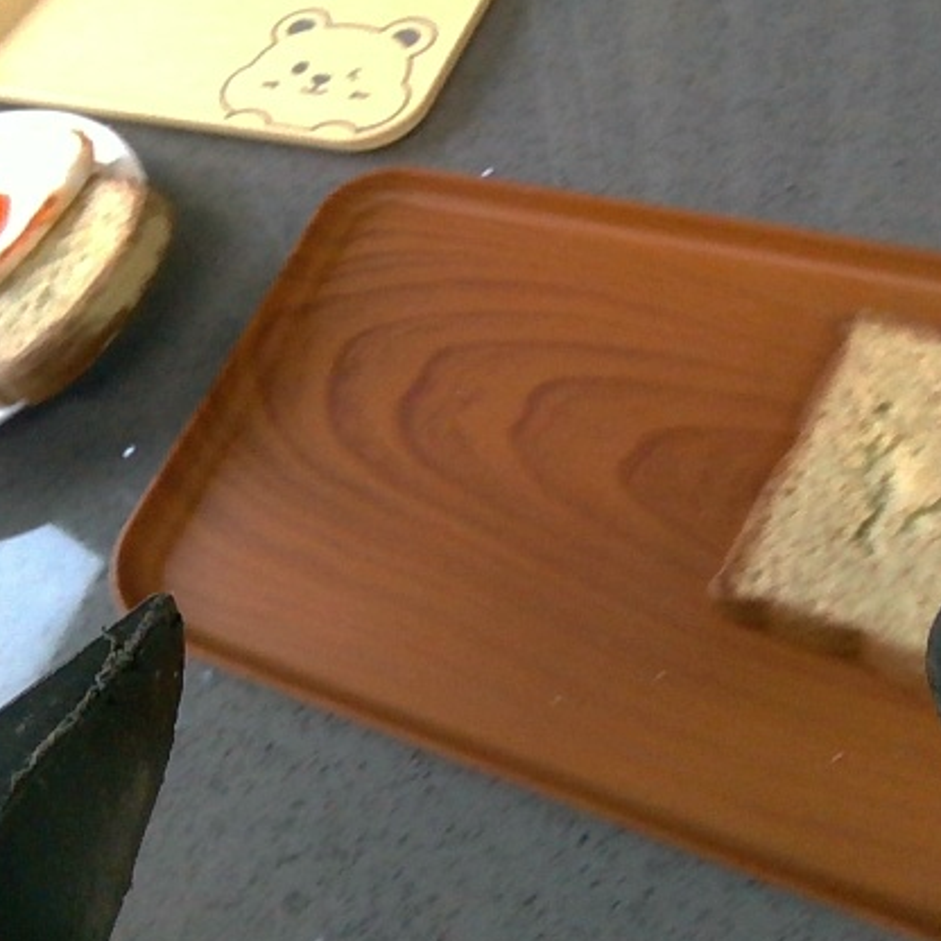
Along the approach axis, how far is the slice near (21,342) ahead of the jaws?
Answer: Looks like 21.7 cm.
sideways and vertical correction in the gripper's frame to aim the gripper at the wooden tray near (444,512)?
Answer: You'd move 2.2 cm left and 11.6 cm down.
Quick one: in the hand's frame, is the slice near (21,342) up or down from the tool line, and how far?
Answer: It's 6.7 cm down in the gripper's frame.
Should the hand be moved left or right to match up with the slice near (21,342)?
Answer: Left for the slice near (21,342).
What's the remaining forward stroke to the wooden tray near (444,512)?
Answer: 18.3 cm forward.
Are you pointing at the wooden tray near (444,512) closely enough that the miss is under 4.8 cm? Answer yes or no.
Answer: no
